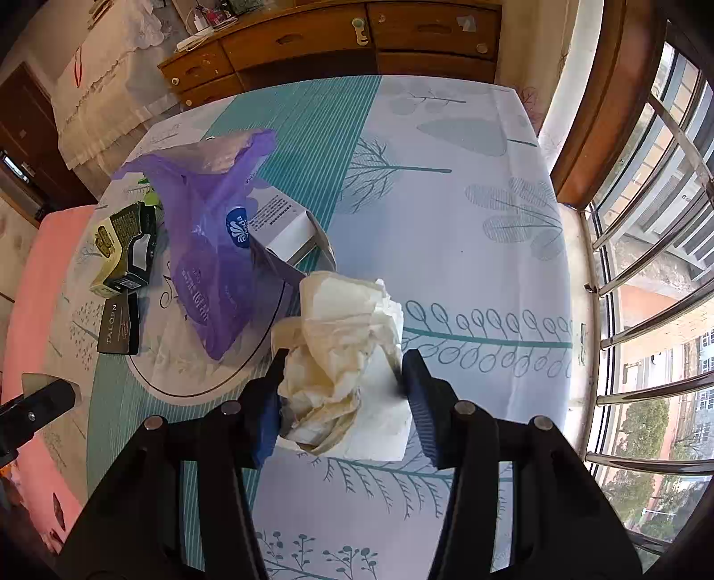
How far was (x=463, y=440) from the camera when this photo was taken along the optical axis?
0.206 ft

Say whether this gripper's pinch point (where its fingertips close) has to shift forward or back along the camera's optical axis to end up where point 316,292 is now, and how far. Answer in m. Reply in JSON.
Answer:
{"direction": "back", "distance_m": 0.028}

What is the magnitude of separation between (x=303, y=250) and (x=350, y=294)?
0.077m

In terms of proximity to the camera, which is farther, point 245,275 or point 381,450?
point 245,275

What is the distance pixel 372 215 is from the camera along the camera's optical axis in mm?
194

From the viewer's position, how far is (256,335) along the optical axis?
175mm

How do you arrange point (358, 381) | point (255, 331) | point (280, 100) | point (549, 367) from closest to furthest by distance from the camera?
1. point (358, 381)
2. point (549, 367)
3. point (255, 331)
4. point (280, 100)

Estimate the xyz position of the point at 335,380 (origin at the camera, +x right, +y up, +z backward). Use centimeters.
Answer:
(-0.5, -3.4, -9.0)

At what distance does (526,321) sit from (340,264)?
0.420 ft

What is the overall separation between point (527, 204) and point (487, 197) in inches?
1.35

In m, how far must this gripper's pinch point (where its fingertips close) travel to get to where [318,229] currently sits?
0.079

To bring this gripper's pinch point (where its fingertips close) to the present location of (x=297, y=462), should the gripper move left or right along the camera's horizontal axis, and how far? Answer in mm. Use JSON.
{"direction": "left", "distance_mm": 32}

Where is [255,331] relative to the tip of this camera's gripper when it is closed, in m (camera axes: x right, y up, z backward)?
(-0.064, 0.003, -0.047)

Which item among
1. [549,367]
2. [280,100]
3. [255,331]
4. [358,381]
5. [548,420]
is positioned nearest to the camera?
[548,420]

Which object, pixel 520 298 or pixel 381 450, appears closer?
pixel 381 450

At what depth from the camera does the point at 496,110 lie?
0.225m

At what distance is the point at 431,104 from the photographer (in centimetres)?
24.1

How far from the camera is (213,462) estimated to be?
0.051 meters

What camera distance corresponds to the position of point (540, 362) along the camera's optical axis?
0.133 meters

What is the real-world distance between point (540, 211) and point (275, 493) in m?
0.272

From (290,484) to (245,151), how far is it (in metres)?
0.191

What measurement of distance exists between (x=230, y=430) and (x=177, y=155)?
5.44 inches

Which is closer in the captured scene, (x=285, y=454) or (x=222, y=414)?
(x=222, y=414)

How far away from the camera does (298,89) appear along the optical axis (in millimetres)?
302

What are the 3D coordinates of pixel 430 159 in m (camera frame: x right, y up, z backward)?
(0.068, 0.102, -0.208)

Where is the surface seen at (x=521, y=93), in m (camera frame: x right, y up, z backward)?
(0.324, 0.351, -0.349)

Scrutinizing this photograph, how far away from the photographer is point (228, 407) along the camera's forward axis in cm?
7.5
